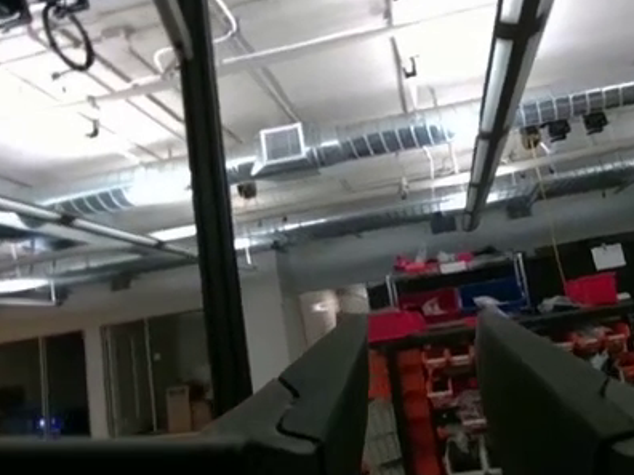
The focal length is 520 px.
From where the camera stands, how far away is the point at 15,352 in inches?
217.06

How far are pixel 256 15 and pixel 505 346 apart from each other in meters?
3.155

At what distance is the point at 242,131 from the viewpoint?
413.9 centimetres

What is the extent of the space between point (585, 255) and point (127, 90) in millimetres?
4006

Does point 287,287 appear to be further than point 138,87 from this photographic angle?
Yes

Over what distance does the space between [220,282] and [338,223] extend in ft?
14.851

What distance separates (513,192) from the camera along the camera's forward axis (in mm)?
4772

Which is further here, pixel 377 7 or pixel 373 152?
pixel 373 152

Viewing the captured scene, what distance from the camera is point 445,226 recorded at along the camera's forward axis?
16.956 feet

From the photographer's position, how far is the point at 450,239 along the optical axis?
5.115m

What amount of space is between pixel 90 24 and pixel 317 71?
136.3 cm

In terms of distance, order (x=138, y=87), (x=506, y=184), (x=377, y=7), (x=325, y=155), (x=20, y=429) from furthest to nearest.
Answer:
1. (x=20, y=429)
2. (x=506, y=184)
3. (x=325, y=155)
4. (x=138, y=87)
5. (x=377, y=7)

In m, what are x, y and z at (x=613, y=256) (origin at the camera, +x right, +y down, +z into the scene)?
(2.722, 0.175, 4.443)

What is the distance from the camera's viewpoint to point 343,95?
12.468ft

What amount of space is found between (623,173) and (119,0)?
14.120 ft

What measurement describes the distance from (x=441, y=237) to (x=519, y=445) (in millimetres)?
5223

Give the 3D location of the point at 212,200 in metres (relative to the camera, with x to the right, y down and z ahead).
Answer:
(-0.122, -0.044, 0.629)

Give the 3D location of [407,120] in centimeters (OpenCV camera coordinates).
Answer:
(66.2, -84.7, 369.7)

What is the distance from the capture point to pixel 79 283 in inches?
220.14

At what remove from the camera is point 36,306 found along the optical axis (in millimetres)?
5597

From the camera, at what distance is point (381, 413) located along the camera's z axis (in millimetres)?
2549

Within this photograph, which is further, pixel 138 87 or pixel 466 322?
pixel 138 87

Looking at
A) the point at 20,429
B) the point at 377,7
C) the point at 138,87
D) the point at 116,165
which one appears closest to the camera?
the point at 377,7
